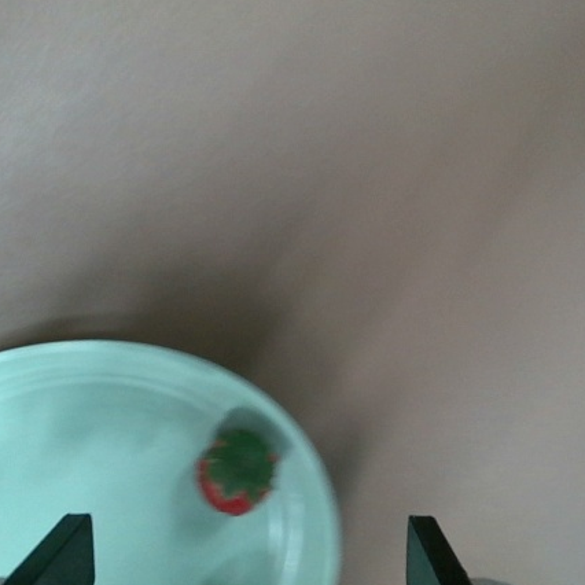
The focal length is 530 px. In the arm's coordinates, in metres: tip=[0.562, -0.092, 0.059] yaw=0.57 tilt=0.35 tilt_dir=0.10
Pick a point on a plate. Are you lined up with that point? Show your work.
Plate: pixel (6, 456)
Spot straight below the gripper: (222, 461)
Gap right in the image ≈ -0.078 m
Gap up in the image ≈ 0.008 m
Image right, in the arm's axes = (cos(yaw), sin(yaw)) = (cos(0.57), sin(0.57)) = (0.842, 0.540)
Image up, in the arm's axes = (-sin(yaw), cos(yaw)) = (-0.540, 0.842)
Move = gap right × image right + gap up × image up = -0.078 × (0.842, 0.540) + 0.008 × (-0.540, 0.842) = (-0.070, -0.035) m
Goal = tip + move = (0.562, -0.092) + (-0.070, -0.035) = (0.492, -0.127) m
Distance to move = √((-0.070)² + (-0.035)²) = 0.078 m
Lined up (within 0.02 m)? 0.078 ≥ 0.02, so no
